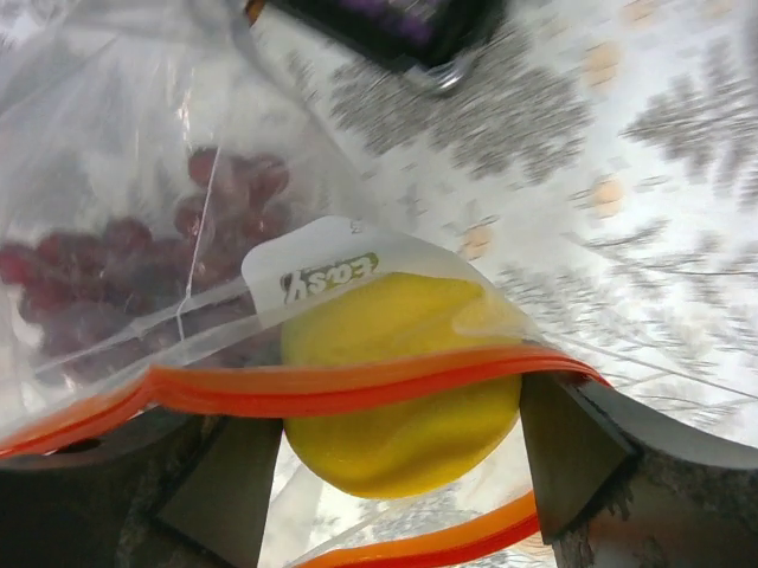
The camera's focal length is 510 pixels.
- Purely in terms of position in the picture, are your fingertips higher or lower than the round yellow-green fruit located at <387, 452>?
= higher
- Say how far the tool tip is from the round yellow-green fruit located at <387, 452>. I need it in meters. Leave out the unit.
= 0.034
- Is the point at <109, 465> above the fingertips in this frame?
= no
